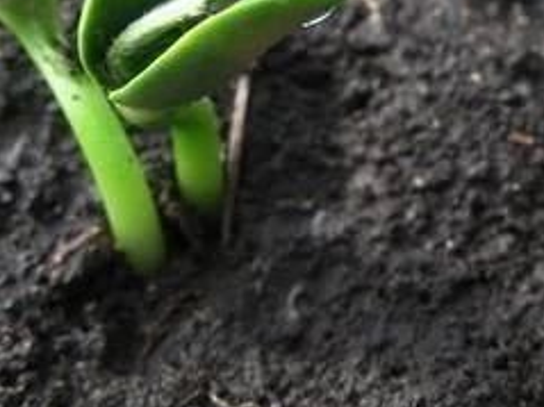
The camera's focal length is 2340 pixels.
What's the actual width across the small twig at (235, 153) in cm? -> 0.1
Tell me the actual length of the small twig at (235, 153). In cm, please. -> 1.4
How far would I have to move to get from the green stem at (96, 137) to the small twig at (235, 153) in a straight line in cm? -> 1.9
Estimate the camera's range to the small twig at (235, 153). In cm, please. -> 18.3
